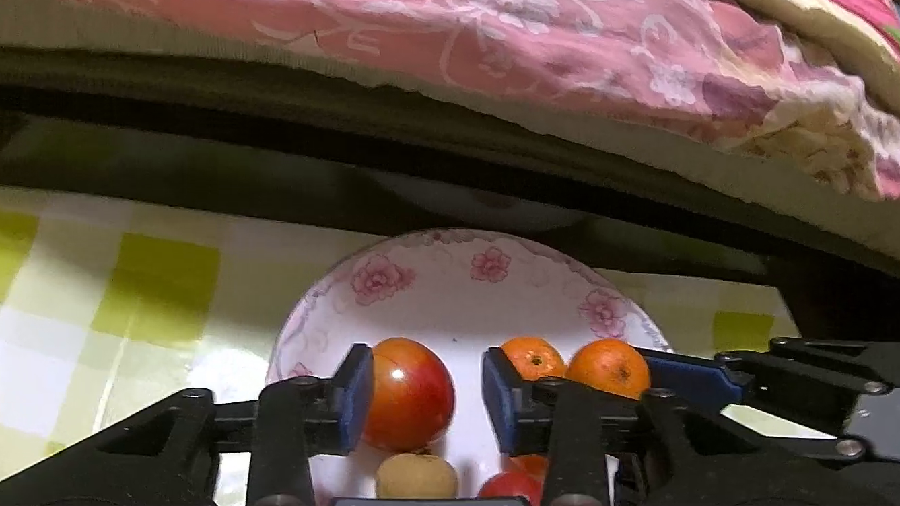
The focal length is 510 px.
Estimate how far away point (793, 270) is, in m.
0.293
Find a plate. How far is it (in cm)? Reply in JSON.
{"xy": [460, 292], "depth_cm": 24.3}
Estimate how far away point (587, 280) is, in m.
0.244
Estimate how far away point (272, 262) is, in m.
0.235
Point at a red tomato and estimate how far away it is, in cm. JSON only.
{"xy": [411, 410], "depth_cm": 17.0}
